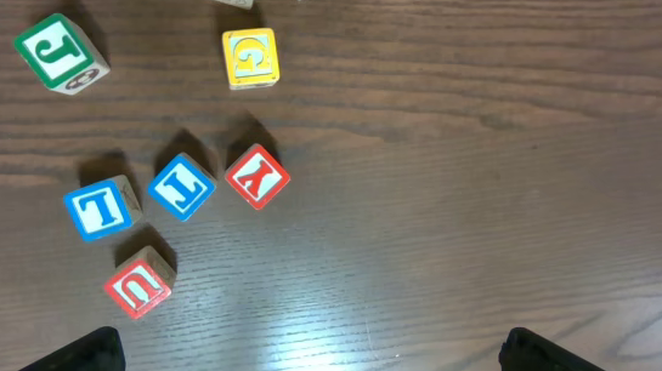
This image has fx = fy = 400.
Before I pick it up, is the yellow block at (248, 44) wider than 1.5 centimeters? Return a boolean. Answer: True
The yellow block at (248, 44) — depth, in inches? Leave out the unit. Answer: 9.0
